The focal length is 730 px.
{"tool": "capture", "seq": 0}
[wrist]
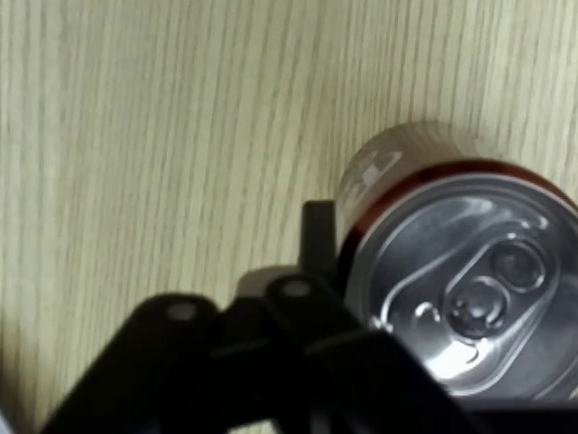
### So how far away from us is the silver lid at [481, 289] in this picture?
147 millimetres

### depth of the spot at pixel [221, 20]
245 millimetres

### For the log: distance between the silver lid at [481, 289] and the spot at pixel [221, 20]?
141 millimetres

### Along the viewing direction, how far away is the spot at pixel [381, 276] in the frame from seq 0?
149 millimetres

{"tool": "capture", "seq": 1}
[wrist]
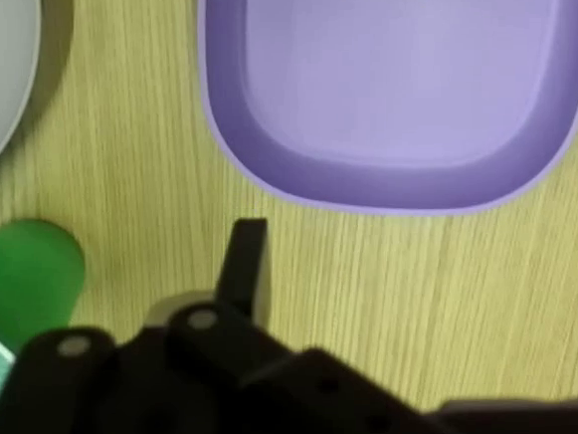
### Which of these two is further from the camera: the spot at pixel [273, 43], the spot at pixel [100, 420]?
the spot at pixel [273, 43]

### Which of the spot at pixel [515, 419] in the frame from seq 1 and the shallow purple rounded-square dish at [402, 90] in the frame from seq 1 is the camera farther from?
the shallow purple rounded-square dish at [402, 90] in the frame from seq 1

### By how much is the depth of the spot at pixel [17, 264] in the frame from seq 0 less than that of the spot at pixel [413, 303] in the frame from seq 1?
150 millimetres

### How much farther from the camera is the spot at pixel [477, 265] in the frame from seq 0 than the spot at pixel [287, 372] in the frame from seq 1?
49 millimetres

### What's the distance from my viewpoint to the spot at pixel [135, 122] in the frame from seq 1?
380 millimetres

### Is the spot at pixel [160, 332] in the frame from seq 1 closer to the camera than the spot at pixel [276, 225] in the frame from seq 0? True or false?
true

